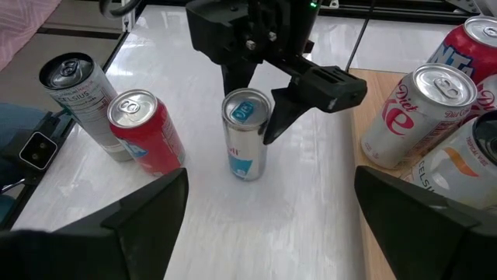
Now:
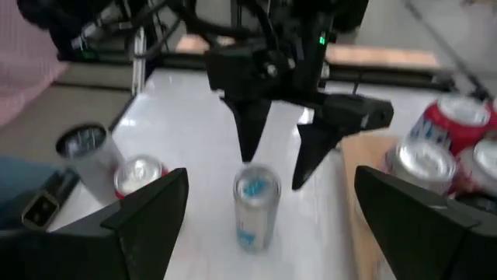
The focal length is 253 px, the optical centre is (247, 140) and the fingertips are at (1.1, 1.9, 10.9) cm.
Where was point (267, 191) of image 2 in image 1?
[258, 112]
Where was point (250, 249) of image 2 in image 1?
[245, 176]
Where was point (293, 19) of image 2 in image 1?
out of view
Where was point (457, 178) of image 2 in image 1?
[477, 104]
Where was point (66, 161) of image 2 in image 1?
[53, 93]
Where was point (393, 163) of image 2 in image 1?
[408, 88]
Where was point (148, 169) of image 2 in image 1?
[143, 105]
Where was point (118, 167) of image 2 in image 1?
[110, 100]
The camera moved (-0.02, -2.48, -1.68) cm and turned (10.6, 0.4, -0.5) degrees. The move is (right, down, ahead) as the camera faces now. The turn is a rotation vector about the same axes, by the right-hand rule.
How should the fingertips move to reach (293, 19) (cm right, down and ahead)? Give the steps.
Same point in image 1: out of view, so can't triangulate
Estimated depth ~ 20.1 cm
Right of the camera = (x - centre x) * depth / focal length = (293 - 247) * 20.1 / 253 = 3.7 cm
Down from the camera = (y - centre y) * depth / focal length = (19 - 140) * 20.1 / 253 = -9.6 cm
Offset = (right, down, depth) - fingertips = (3.7, -9.6, 20.1) - (1.1, 1.9, 10.9) = (2.6, -11.5, 9.2) cm
Would the fingertips close on that exact spot? no
